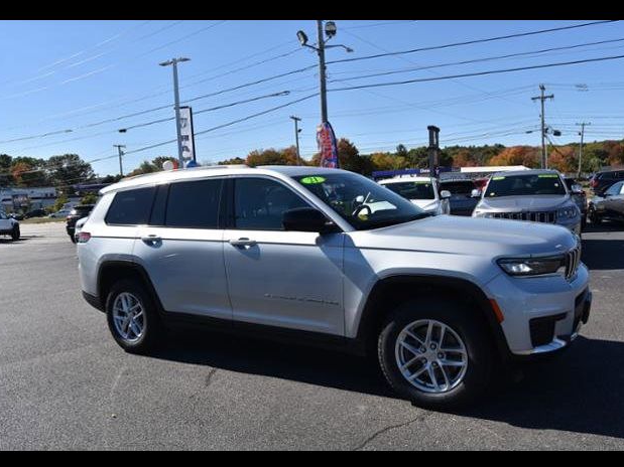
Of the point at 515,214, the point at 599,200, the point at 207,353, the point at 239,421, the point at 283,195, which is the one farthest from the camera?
the point at 599,200

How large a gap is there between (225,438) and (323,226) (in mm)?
1662

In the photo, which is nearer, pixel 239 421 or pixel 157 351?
pixel 239 421

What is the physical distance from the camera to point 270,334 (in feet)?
15.6

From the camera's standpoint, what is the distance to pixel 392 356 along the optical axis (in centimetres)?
420

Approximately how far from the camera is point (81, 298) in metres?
9.23

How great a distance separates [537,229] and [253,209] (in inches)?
91.0

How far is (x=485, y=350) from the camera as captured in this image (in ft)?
12.8

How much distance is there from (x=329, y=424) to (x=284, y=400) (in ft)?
1.91

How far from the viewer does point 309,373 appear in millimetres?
4996

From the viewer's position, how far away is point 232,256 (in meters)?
4.87

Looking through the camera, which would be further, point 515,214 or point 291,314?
point 515,214

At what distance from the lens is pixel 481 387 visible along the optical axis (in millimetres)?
3943

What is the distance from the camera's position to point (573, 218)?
9.73 m

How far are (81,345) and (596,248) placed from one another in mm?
10418

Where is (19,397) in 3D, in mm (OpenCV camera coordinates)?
(-2429, 1361, 4759)

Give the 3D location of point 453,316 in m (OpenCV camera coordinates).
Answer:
(0.97, 0.57, 3.95)

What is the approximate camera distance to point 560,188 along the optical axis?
11108mm

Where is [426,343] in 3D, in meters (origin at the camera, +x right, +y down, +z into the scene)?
(0.82, 0.79, 4.10)

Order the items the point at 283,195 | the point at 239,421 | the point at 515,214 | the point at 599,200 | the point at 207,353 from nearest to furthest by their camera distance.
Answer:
the point at 239,421, the point at 283,195, the point at 207,353, the point at 515,214, the point at 599,200

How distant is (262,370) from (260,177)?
1.73m

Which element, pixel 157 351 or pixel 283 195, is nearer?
pixel 283 195

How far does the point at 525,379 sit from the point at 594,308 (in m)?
2.75
